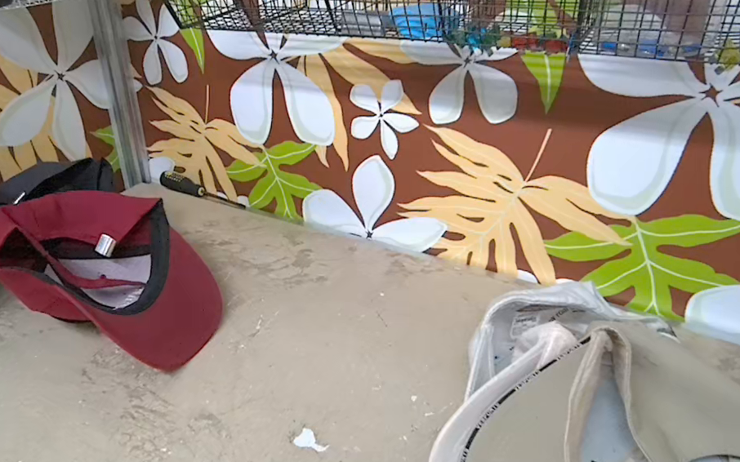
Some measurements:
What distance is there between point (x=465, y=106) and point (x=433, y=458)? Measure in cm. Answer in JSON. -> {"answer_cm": 42.7}
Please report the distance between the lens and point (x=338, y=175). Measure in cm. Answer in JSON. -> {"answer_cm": 80.9}
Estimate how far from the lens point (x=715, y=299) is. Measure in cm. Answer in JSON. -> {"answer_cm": 66.0}
